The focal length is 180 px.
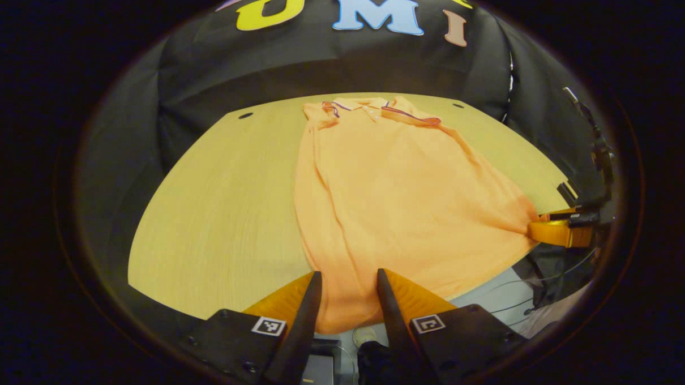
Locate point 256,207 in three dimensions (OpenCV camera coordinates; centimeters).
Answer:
(-11.4, 2.2, 21.9)

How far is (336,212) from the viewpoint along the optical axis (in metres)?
0.204

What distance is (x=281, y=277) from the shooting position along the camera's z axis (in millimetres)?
149

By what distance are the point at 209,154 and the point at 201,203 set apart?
0.207 meters

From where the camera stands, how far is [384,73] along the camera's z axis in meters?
0.606

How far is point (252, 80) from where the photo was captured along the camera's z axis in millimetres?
561

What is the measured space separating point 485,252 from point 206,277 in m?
0.319

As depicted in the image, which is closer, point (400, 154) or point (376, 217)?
point (376, 217)

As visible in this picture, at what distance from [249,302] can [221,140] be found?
478 mm

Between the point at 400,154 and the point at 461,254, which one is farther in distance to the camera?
the point at 400,154

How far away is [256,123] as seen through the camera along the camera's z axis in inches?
18.88

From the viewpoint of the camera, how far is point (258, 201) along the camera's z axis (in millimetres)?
229

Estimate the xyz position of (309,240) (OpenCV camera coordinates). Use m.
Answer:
(-0.034, 0.056, 0.179)

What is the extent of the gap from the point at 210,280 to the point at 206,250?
46 millimetres

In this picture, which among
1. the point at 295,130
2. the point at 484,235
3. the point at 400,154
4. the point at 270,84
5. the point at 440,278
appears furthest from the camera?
the point at 270,84

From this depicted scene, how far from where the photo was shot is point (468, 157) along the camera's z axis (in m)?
0.278

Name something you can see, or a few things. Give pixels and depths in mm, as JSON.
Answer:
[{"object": "orange polo shirt", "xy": [394, 197], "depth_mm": 223}, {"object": "pale wooden counter", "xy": [223, 202], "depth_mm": 228}]

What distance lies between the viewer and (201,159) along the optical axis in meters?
0.338
